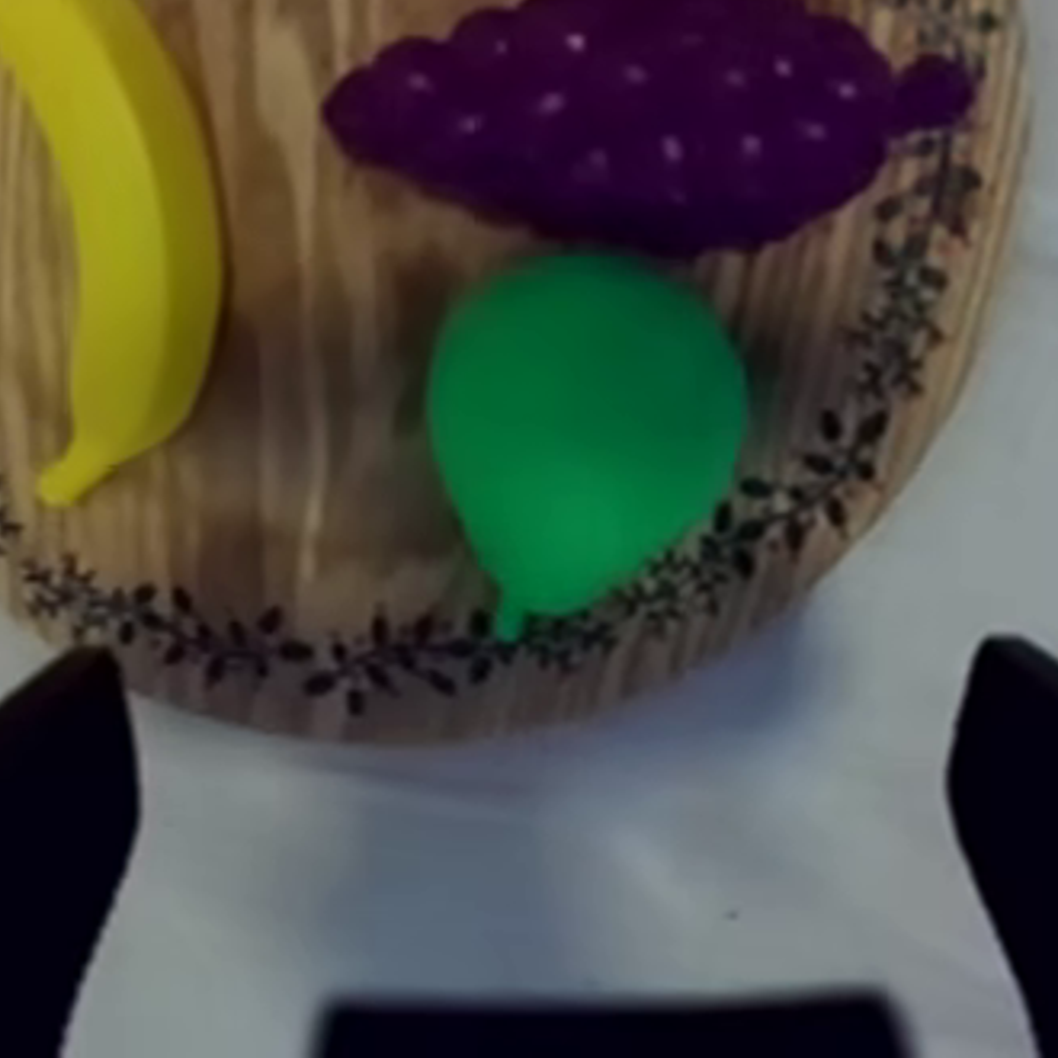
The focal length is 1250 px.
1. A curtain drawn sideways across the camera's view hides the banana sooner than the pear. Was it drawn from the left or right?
Left.
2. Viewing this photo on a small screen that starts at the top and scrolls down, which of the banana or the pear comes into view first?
The banana.
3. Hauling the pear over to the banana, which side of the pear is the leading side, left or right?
Left.
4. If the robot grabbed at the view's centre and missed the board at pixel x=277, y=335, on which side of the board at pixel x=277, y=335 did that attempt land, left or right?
Right.
